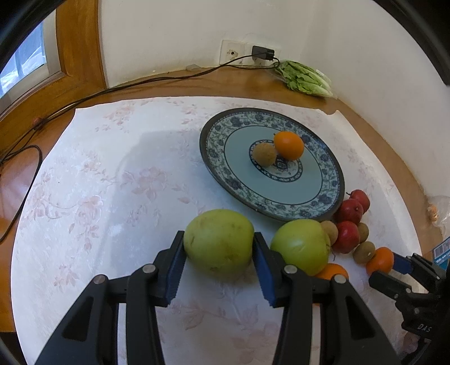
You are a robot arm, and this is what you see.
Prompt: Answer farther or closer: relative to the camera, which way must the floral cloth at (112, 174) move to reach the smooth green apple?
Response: Closer

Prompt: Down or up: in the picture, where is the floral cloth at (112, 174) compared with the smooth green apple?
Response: Up

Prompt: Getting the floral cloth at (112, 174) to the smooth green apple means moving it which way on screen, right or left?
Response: Right

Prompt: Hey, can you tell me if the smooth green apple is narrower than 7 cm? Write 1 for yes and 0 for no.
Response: 1

